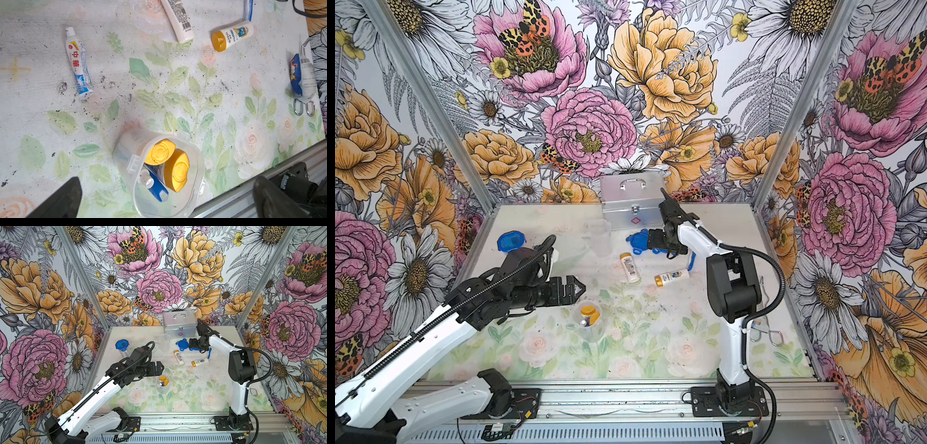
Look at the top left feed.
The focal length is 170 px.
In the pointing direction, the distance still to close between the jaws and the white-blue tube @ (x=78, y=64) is 17.7 centimetres.
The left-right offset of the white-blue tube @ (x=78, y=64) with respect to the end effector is 13.1 centimetres left.
